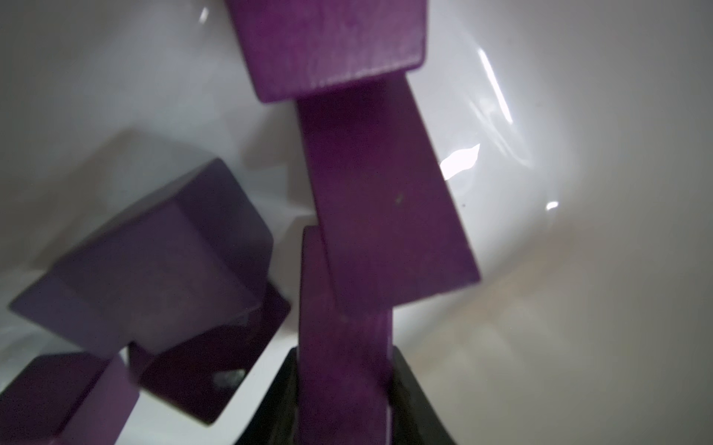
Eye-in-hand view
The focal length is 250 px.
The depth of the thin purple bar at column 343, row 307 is 5 centimetres.
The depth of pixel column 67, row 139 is 7 centimetres.
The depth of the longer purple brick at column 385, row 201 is 6 centimetres.
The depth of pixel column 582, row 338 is 8 centimetres.
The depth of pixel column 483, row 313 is 11 centimetres.
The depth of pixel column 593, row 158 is 7 centimetres.
